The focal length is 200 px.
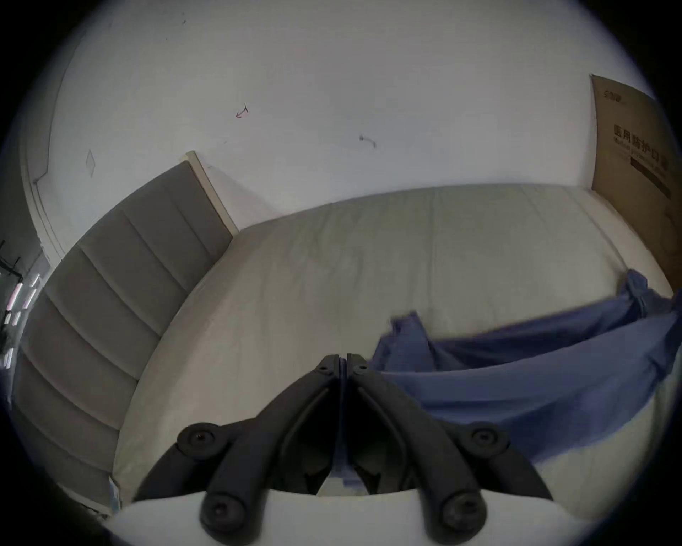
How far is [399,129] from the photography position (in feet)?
1.439

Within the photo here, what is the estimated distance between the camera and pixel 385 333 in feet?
0.801

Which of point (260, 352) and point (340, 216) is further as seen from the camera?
point (340, 216)

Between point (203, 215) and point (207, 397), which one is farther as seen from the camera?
point (203, 215)

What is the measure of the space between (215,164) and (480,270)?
32.68 inches

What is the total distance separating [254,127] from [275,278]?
18.86 inches

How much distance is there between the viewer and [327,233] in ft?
1.564

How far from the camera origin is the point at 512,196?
0.382 metres

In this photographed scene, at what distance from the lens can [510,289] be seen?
22.2 centimetres

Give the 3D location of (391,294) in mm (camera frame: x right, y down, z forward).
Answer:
(73, 31, 288)

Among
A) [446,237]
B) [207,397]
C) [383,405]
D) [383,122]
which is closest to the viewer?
[383,405]

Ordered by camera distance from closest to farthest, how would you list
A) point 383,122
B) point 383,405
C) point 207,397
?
point 383,405
point 207,397
point 383,122

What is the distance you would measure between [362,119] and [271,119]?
10.50 inches

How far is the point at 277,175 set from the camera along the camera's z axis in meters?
0.587

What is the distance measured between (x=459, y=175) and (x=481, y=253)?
1.128ft

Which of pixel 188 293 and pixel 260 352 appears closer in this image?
pixel 260 352

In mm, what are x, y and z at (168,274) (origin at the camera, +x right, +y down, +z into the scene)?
(-500, 3, 446)

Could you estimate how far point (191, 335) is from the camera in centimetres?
35.3

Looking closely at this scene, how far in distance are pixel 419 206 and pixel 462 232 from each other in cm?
14.7

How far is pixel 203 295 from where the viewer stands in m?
0.458

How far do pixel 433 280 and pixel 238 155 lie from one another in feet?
2.232

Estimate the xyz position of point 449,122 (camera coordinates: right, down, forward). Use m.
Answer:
(0.290, -0.407, 0.391)

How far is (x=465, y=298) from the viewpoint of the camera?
0.795 feet
